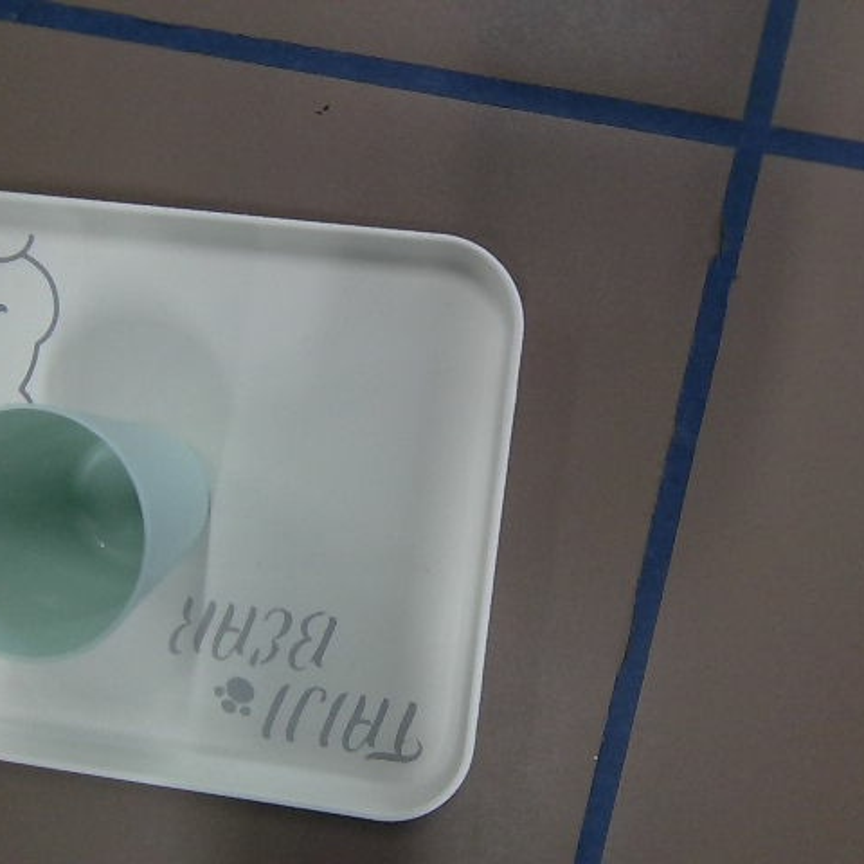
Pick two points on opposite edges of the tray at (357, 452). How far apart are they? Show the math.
Actual size ≈ 22.3 cm
Edge pixels: (128, 779), (184, 211)
Size in pixels = √((184 - 128)² + (779 - 211)²) = 571 px
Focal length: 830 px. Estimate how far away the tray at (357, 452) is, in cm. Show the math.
Distance = focal length × actual size / size in pixels = 830 × 22.3 / 571 = 32.4 cm
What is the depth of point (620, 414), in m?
0.31
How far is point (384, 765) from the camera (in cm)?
32.4
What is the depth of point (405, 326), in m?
0.32
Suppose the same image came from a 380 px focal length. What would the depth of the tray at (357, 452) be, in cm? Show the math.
Distance = focal length × actual size / size in pixels = 380 × 22.3 / 571 = 14.8 cm
